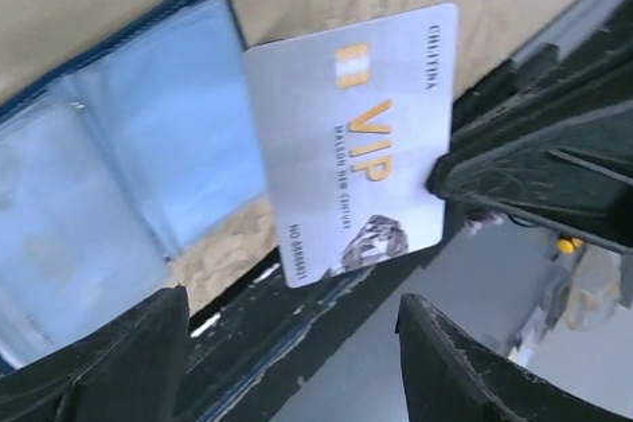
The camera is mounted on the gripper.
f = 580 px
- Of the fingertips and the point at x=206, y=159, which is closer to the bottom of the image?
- The fingertips are closer to the bottom edge than the point at x=206, y=159.
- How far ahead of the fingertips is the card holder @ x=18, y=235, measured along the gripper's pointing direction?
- 4.3 centimeters.
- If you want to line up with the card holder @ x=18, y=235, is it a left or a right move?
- The card holder @ x=18, y=235? left.
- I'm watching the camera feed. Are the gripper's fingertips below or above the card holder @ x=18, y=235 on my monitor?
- The gripper's fingertips appear below the card holder @ x=18, y=235 in the camera image.
